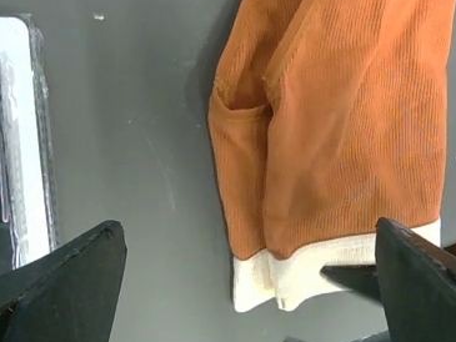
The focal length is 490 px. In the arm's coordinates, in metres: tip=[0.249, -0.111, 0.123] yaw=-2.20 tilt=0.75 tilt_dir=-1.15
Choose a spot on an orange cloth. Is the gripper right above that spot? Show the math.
Orange cloth: pixel (329, 111)
Spot straight below the gripper: (158, 161)
Error right in the image ≈ 0.085 m
Error up in the image ≈ 0.023 m
Image right, in the arm's axes = (cos(yaw), sin(yaw)) = (cos(-2.20), sin(-2.20)) = (-0.589, -0.808)
Image up, in the arm's axes = (-sin(yaw), cos(yaw)) = (0.808, -0.589)
Move = error right · image right + error up · image up = 0.085 · (-0.589, -0.808) + 0.023 · (0.808, -0.589) = (-0.031, -0.082) m
New position = tip + move = (0.249, -0.111) + (-0.031, -0.082) = (0.218, -0.193) m
Distance to move = √((-0.031)² + (-0.082)²) = 0.088 m
Lined up (within 0.02 m)? 0.088 ≥ 0.02, so no
